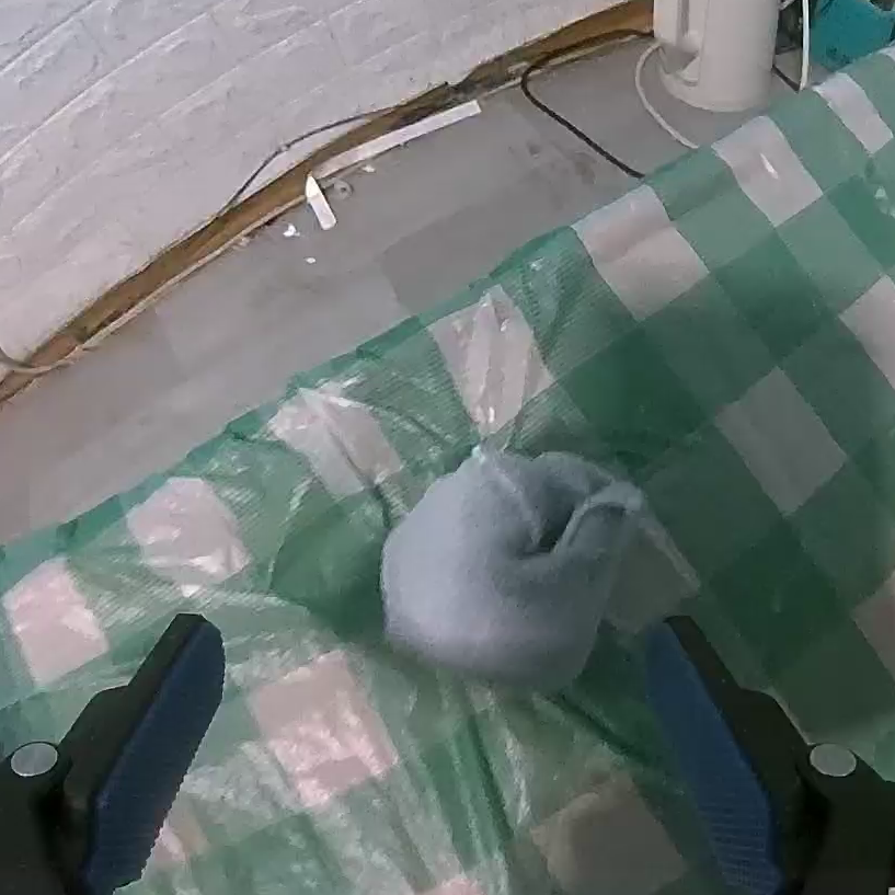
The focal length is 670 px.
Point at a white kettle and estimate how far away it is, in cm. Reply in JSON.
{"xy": [721, 1], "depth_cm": 52.1}
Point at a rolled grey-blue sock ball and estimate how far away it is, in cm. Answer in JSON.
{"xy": [507, 571], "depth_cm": 12.0}
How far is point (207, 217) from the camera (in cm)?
70.6
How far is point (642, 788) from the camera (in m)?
0.15
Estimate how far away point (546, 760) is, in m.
0.15
